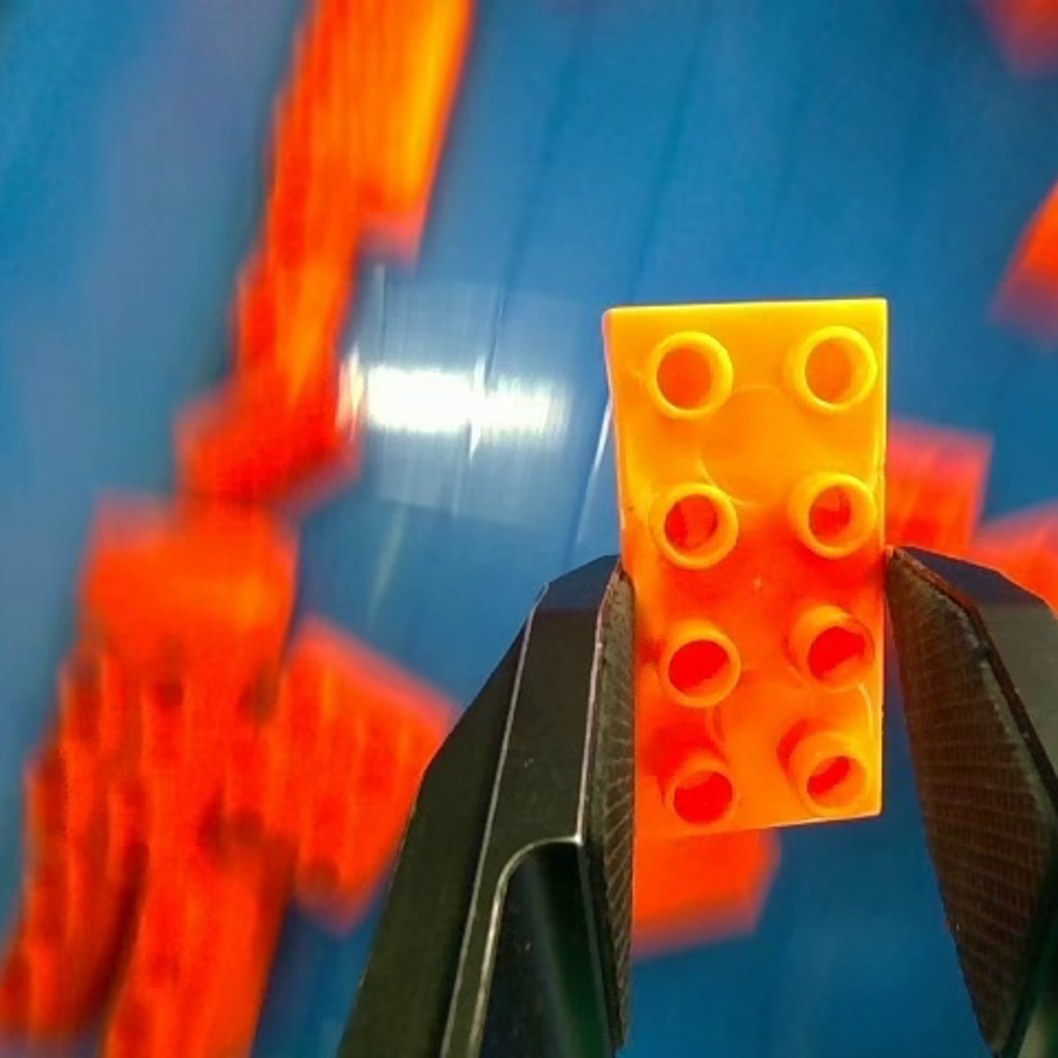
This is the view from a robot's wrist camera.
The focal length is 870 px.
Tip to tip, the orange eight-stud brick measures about two inches.
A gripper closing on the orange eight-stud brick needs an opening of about one inch.
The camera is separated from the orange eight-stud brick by four inches.
